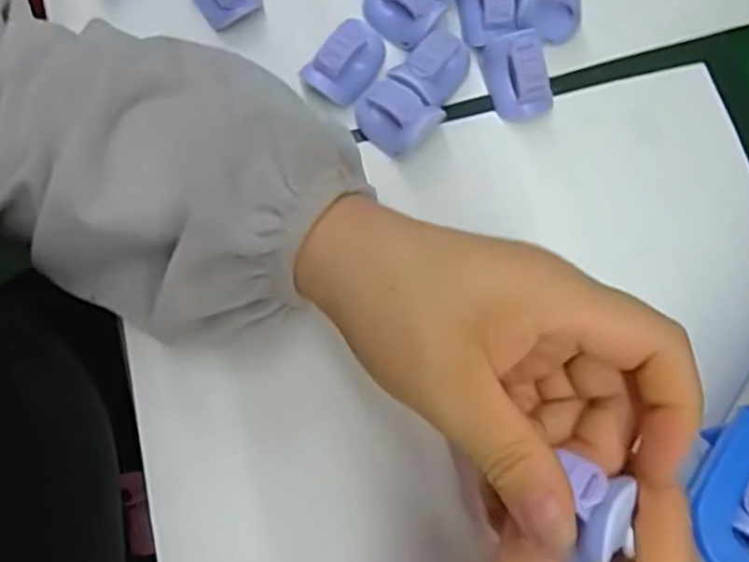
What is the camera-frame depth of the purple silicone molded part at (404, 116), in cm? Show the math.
Edges: (366, 90), (425, 138)
Actual size parallel to the image plane ≈ 3.6 cm
Size in pixels = √((425 − 366)² + (138 − 90)²) = 76 px
Focal length ≈ 700 px
Distance from the camera = focal length × actual size / size in pixels = 700 × 3.6 / 76 = 33.2 cm
